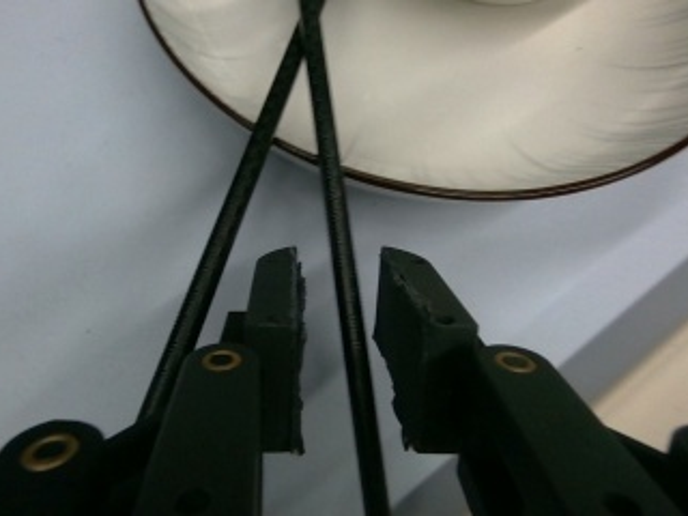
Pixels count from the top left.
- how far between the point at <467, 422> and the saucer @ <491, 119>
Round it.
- 10 centimetres.
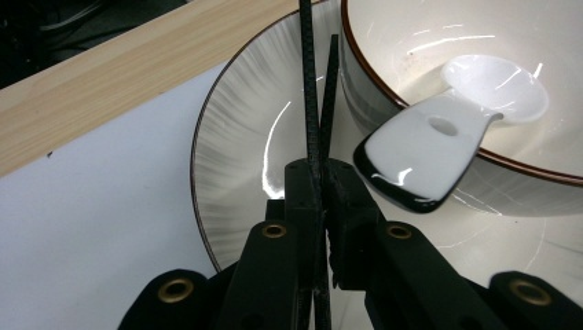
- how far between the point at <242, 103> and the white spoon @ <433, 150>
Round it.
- 11 centimetres.
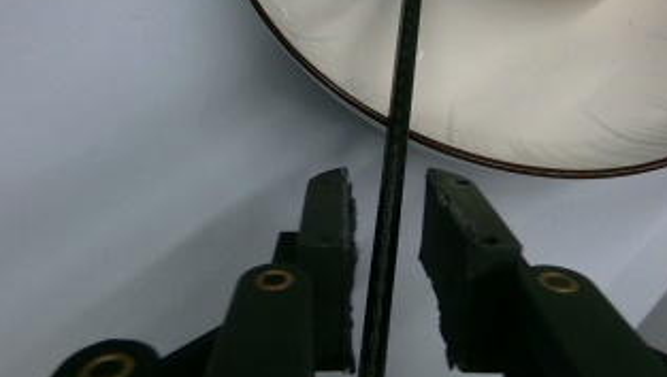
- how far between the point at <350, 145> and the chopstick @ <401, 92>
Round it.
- 5 centimetres.
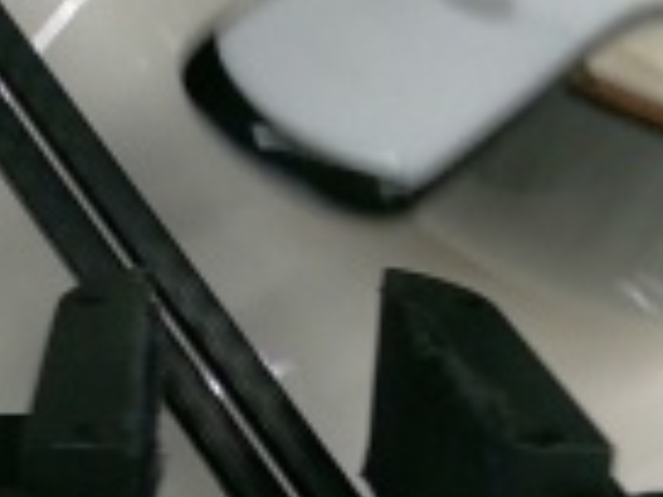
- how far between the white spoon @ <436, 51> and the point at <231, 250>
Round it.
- 9 centimetres.
